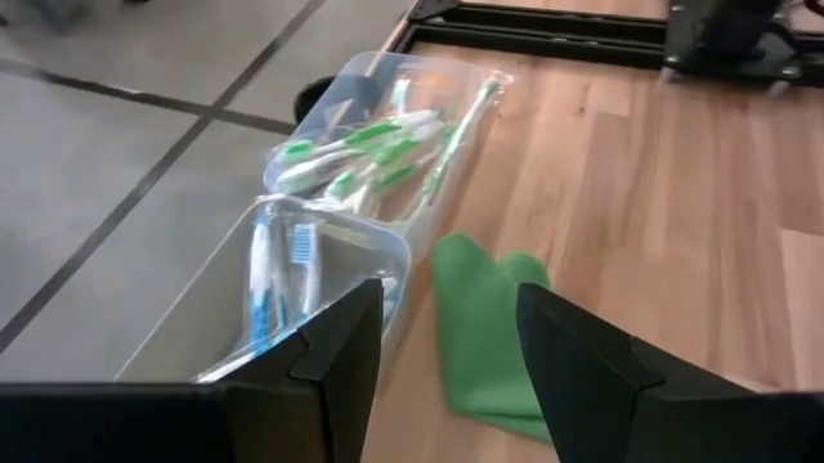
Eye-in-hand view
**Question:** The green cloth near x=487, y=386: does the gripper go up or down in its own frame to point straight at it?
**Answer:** Down

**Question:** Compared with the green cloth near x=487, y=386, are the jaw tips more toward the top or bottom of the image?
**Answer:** Top

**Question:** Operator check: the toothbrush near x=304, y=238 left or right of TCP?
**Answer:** Left

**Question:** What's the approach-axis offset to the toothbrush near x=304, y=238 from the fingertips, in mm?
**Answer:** 191mm

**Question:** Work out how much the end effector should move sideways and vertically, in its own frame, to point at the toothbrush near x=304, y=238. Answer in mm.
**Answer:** 92mm left; 52mm down

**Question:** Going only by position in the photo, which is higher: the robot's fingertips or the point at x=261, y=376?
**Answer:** The robot's fingertips

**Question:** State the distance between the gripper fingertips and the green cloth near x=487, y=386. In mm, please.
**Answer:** 212mm

